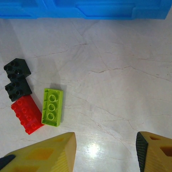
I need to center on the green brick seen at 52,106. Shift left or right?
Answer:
Left.
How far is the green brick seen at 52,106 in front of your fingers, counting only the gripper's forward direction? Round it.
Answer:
14 cm.
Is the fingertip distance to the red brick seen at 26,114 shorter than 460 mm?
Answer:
Yes.
